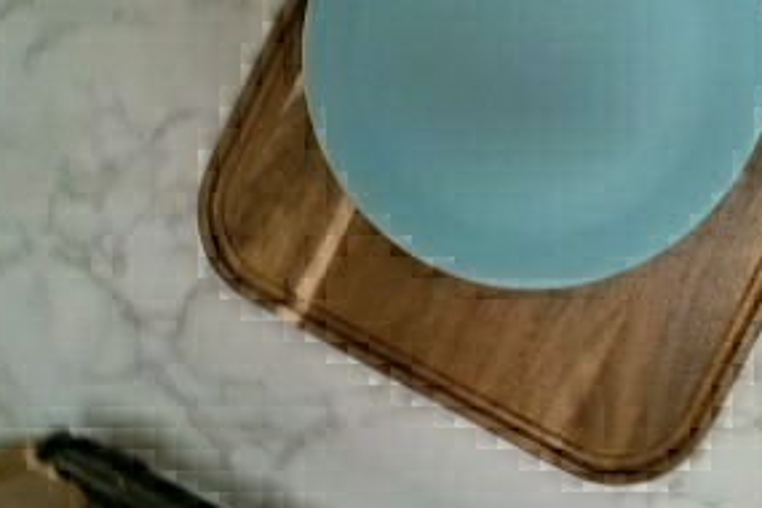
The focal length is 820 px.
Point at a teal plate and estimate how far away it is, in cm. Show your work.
Location: (538, 102)
Edges: (309, 14), (740, 165)
Size in the image = sqrt((740 - 309)**2 + (165 - 14)**2) = 457 px
Actual size ~ 24.6 cm
Distance from the camera = focal length * actual size / size in the image = 820 * 24.6 / 457 = 44.1 cm
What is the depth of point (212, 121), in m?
0.494
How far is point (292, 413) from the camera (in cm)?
47.9
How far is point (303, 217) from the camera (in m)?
0.475
